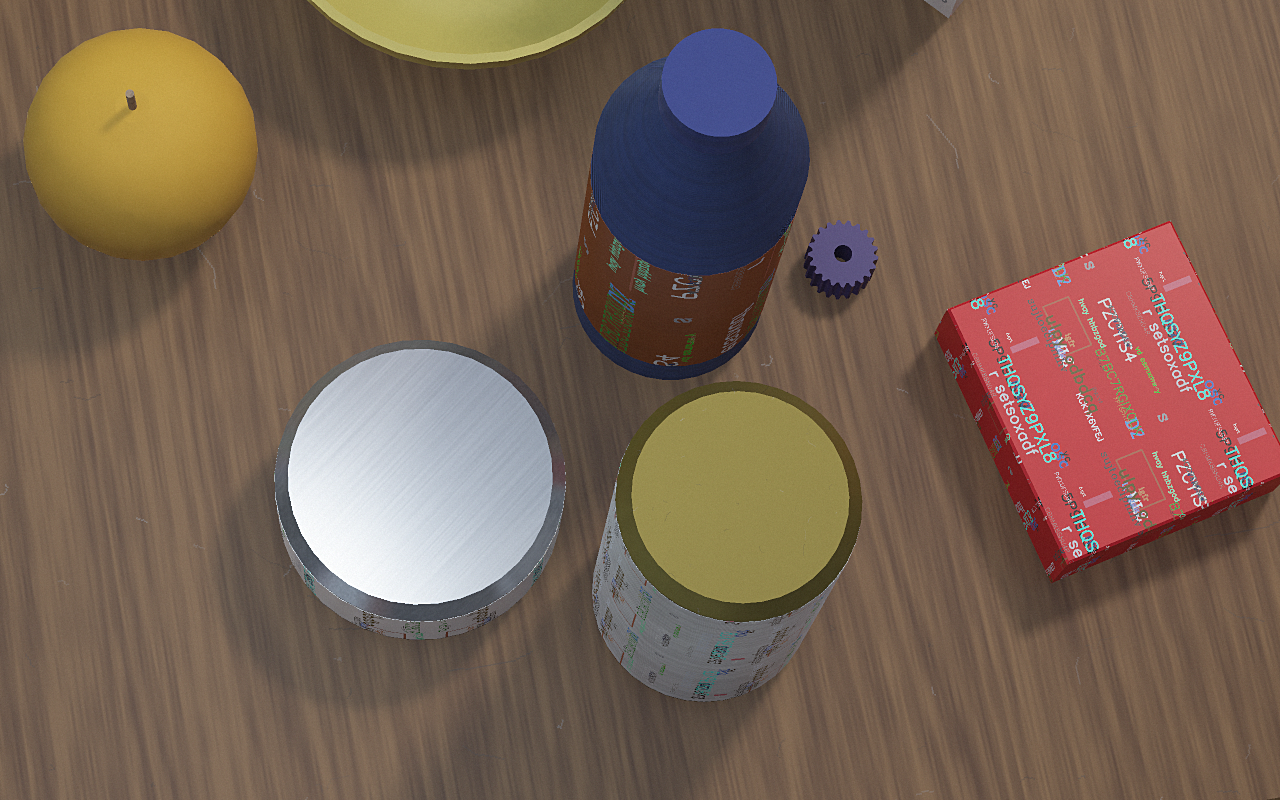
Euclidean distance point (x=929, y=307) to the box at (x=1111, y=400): 2.7 inches
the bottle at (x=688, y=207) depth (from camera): 34.1 inches
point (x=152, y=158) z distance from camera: 36.9 inches
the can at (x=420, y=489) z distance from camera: 37.1 inches
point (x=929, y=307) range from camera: 39.6 inches
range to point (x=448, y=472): 37.2 inches
